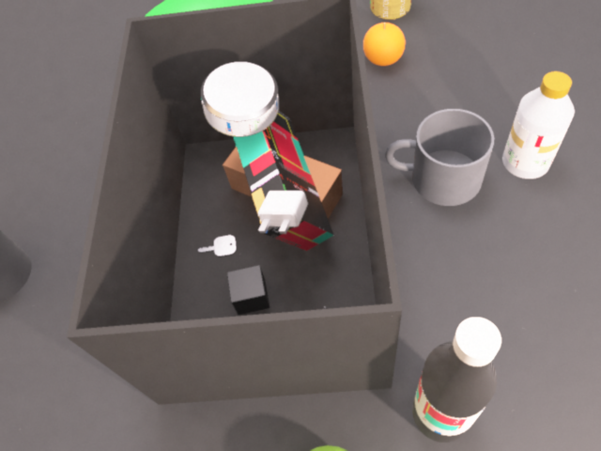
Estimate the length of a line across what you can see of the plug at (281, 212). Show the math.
Actual size ≈ 4.5 cm
Edges: (258, 212), (303, 212)
Apparent size = 303 - 258 = 45 px
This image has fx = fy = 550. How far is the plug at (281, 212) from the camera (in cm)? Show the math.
Depth = focal length × actual size / apparent size = 550 × 4.5 / 45 = 55.0 cm
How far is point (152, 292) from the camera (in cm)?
61.0
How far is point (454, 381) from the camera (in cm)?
42.6
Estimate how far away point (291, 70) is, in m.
0.69
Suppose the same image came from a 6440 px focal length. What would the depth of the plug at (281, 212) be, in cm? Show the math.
Depth = focal length × actual size / apparent size = 6440 × 4.5 / 45 = 644.0 cm
